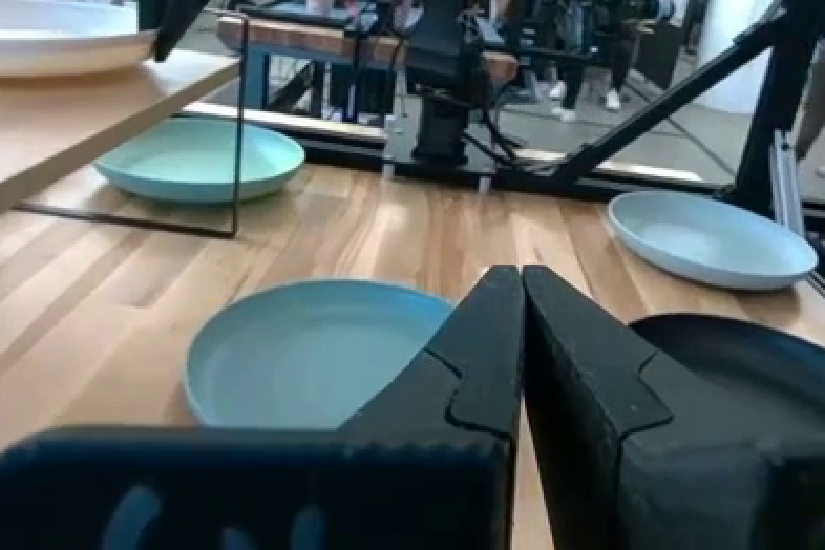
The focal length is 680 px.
finger-to-black plate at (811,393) gap ... 420 mm
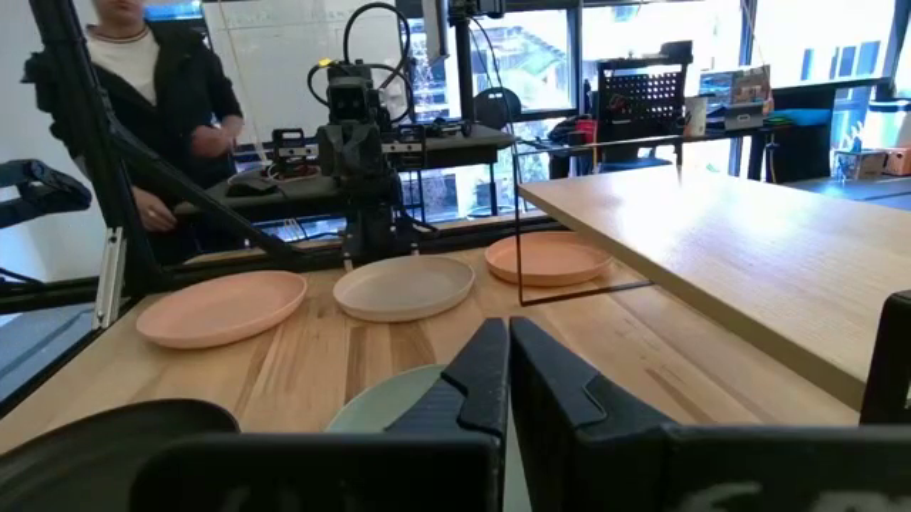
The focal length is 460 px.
finger-to-black plate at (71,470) gap ... 407 mm
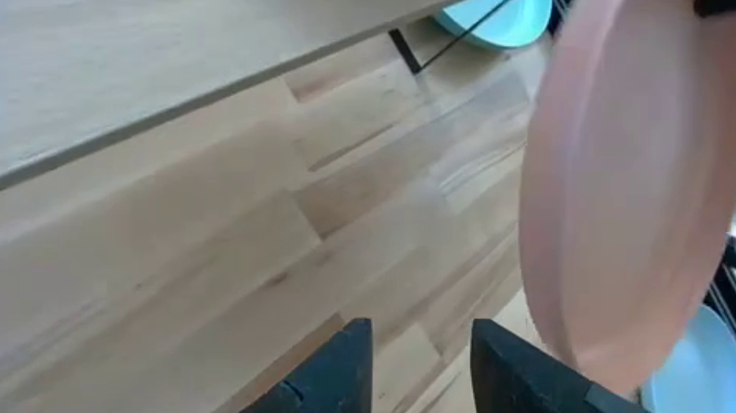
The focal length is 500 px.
finger-to-pale blue-green plate at (514,27) gap ... 437 mm
